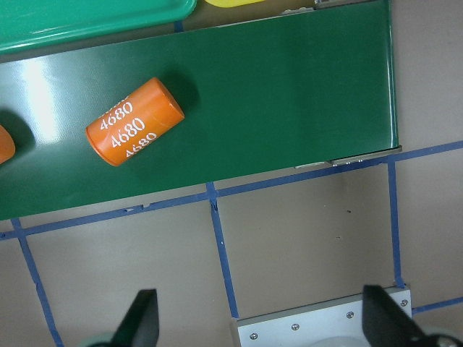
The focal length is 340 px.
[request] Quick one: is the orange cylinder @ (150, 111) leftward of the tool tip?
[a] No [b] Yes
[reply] b
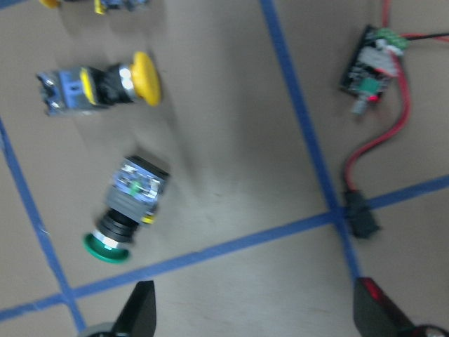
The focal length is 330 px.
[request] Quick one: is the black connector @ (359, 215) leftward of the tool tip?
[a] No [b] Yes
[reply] a
